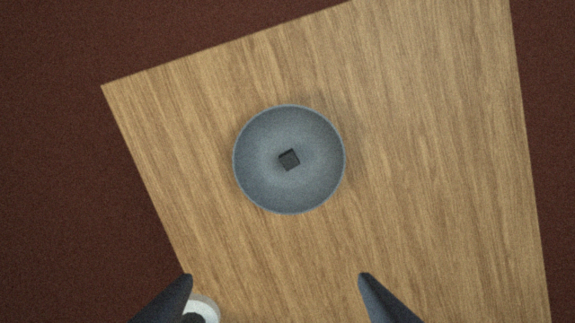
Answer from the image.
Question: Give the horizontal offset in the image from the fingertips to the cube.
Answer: 1.7 cm right

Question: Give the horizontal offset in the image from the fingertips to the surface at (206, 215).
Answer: 11.9 cm left

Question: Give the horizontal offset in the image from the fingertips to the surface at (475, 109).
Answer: 30.9 cm right

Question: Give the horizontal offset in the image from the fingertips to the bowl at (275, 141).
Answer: 0.3 cm left

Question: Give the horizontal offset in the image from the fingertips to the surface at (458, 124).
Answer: 28.5 cm right

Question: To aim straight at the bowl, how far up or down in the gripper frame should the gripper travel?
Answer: 2.2 cm up

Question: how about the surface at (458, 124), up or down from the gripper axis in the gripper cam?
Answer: up

